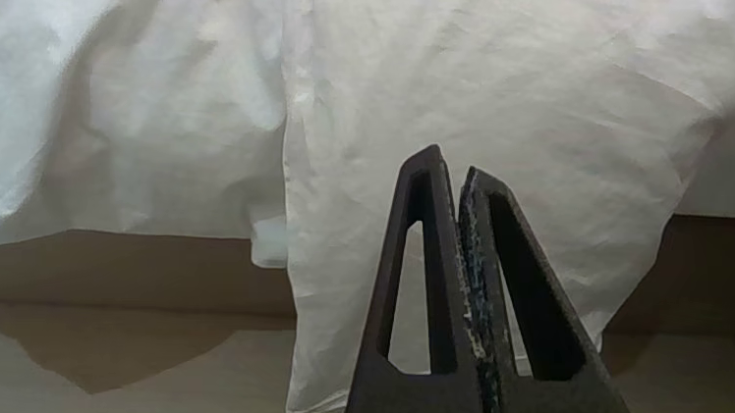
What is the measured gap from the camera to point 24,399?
2.718ft

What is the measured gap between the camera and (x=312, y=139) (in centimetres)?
41.5

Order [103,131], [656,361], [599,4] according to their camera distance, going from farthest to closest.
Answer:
[656,361]
[103,131]
[599,4]

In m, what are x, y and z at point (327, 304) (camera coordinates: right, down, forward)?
(-0.028, 0.072, 0.467)

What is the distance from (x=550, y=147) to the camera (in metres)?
0.411

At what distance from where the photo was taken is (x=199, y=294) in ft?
2.860

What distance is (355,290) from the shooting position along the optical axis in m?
0.459

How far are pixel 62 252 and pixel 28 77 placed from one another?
1.412ft

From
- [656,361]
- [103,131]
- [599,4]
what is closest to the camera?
[599,4]

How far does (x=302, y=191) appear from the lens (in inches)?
16.98

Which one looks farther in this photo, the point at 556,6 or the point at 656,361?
the point at 656,361

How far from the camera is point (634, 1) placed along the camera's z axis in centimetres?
38.9

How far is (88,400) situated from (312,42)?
2.055 ft

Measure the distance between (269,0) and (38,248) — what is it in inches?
21.44

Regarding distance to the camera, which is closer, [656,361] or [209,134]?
[209,134]

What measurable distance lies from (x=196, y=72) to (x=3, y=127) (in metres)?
0.142

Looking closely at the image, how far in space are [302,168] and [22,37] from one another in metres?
0.219

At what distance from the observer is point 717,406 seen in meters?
0.753

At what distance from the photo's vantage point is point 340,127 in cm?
40.7

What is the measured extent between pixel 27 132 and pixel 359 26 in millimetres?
256

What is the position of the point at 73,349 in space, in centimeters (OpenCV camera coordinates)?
(-38.9, 19.1, 87.2)

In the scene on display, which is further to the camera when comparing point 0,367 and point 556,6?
point 0,367

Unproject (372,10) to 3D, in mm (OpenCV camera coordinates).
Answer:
(4, -121, 395)
